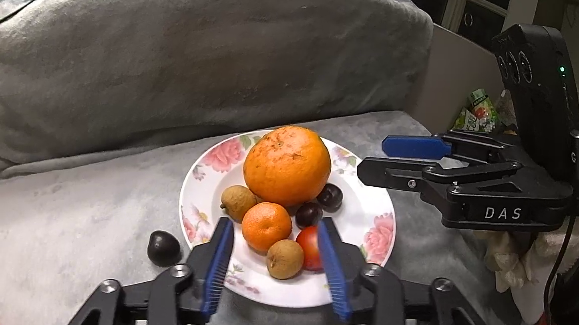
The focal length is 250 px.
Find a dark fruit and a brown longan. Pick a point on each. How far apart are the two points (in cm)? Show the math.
Dark fruit: at (163, 248), depth ≈ 15.9 cm
Brown longan: at (285, 259), depth ≈ 15.0 cm
Difference across the image ≈ 8.8 cm
Depth difference = 15.9 - 15.0 = 0.9 cm
Straight-line distance = √(difference across the image² + depth difference²) = √(8.8² + 0.9²) = 8.8 cm
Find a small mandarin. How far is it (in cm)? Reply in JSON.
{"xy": [267, 226], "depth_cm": 16.8}
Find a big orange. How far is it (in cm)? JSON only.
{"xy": [287, 171], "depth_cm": 18.3}
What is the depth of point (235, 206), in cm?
19.1
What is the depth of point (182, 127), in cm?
26.8
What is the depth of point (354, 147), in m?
0.30
